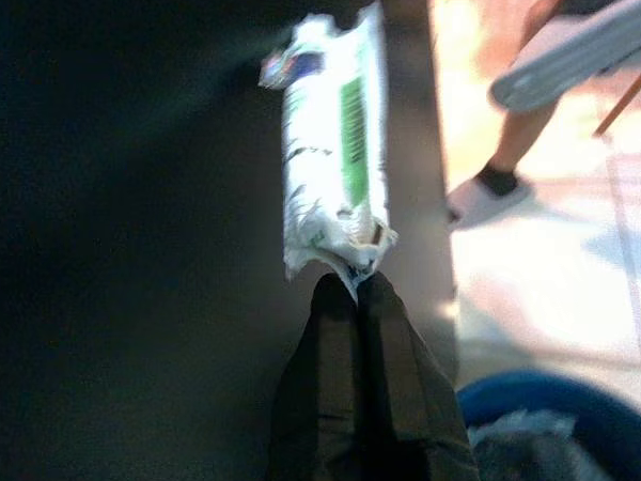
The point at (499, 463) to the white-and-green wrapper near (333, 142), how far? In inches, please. 22.5 in
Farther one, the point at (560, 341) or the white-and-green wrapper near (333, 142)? The point at (560, 341)
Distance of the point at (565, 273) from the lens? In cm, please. 91.3 cm
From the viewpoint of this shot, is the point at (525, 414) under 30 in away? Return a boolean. True
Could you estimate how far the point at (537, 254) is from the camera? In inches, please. 37.8 in
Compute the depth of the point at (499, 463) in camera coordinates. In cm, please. 55.1 cm
